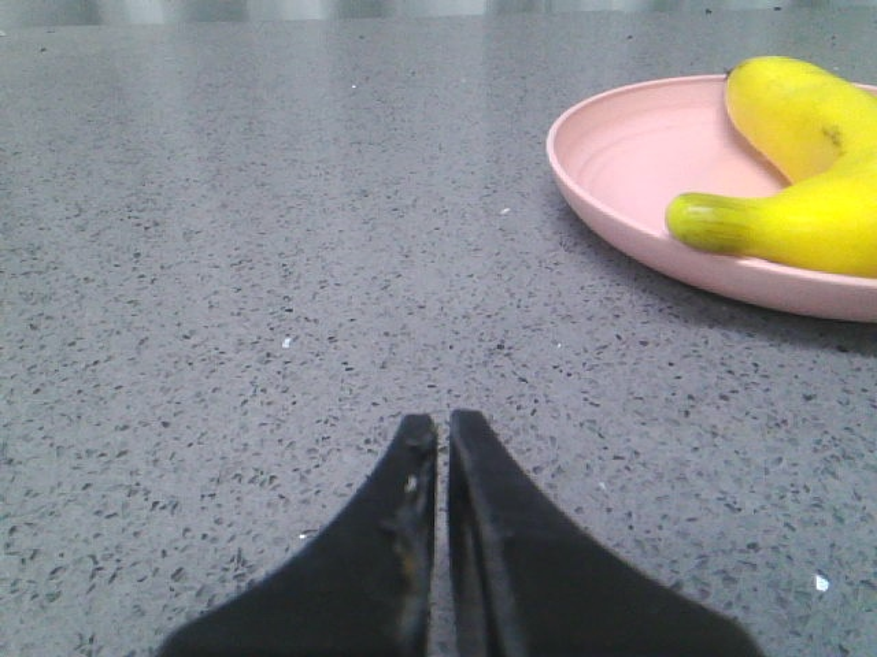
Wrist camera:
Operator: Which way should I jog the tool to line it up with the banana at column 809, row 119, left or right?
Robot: Right, judging by the image.
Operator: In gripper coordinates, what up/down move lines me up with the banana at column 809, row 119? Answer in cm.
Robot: Go 4.4 centimeters up.
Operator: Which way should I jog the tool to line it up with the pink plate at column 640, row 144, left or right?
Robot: Right, judging by the image.
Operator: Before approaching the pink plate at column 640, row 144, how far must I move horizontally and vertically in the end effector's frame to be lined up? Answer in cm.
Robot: Go 10.2 centimeters right and 2.8 centimeters up.
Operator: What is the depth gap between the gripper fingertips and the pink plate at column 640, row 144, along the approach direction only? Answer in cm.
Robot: It's 23.8 centimeters.
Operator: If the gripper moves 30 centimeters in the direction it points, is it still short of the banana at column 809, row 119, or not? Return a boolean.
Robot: false
